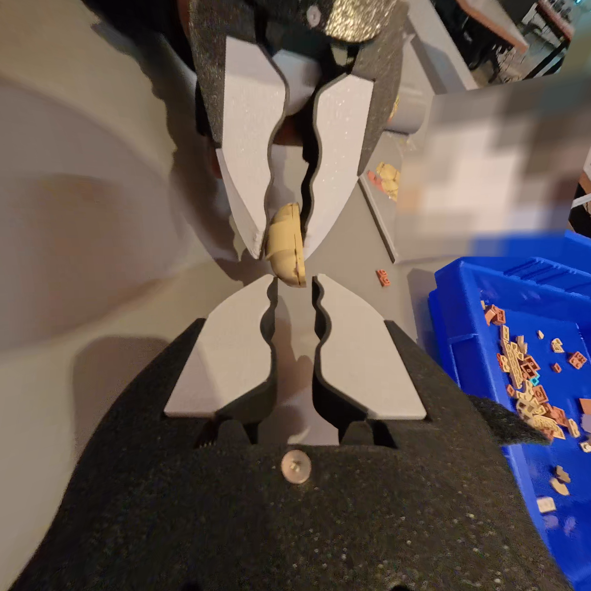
When the surface at <38, 425> and the blue bin at pixel <479, 319> are compared by distance to the camera, the closer is the surface at <38, 425>.
From the blue bin at pixel <479, 319> to the surface at <455, 391> it is fifteen centimetres.
Between the surface at <69, 322> and the surface at <467, 316>, the distance is twenty-six centimetres.
The vector from the surface at <38, 425> to the surface at <8, 534> has a length of four centimetres.
From the viewpoint of this photo, the surface at <8, 534> is ten centimetres away.
The straight-line distance between the surface at <127, 111> and the surface at <542, 349> is forty-eight centimetres.
Subtracting the depth of the surface at <455, 391> from that of the surface at <542, 349> gives twenty-two centimetres.
